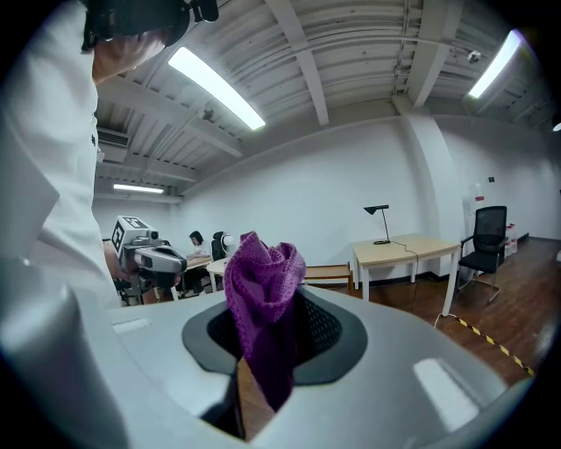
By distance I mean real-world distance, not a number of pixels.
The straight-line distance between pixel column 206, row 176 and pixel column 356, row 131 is 3.3 m.
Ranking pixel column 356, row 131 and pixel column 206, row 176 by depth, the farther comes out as pixel column 206, row 176.
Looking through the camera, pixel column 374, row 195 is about 1.6 m away.
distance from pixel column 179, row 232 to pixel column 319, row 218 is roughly 4.5 m
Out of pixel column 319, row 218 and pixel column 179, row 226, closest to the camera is pixel column 319, row 218.
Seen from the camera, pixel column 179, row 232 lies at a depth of 3.8 m.
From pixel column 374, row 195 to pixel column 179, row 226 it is 5.3 m.
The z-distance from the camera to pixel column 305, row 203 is 2.0 m.
